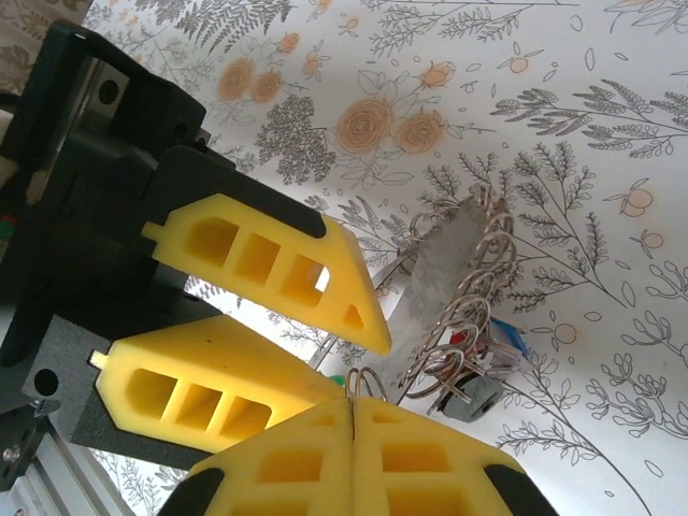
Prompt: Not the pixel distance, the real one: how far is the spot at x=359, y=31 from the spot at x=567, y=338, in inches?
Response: roughly 9.6in

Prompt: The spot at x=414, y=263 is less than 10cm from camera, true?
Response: nope

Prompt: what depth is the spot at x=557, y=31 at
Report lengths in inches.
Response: roughly 9.0in

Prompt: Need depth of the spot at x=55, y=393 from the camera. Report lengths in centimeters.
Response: roughly 9.8cm

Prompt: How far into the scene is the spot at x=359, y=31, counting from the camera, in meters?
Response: roughly 0.300m

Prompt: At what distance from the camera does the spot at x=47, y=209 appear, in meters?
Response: roughly 0.093m

